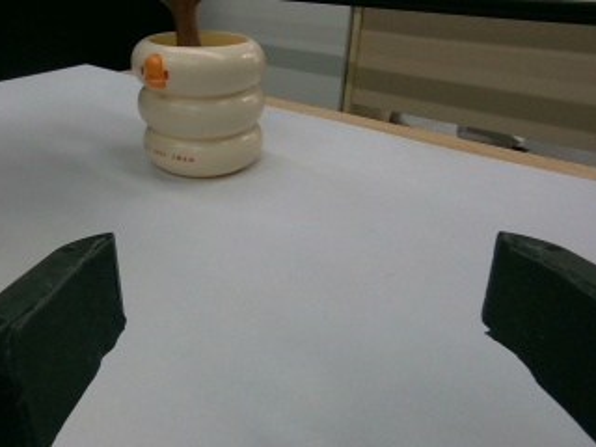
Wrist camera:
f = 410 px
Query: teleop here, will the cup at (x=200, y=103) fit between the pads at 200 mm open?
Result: Yes.
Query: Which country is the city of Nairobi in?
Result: Nairobi is in Kenya.
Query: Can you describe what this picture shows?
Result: A cream-coloured ringed pot with an orange beak-like detail and a brown stem-like object in it stands on a white table, seen from between two dark gripper fingers.
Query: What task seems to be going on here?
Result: No clear task is under way, as the gripper is open and holding nothing.
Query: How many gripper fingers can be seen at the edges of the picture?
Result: Two gripper fingers can be seen.
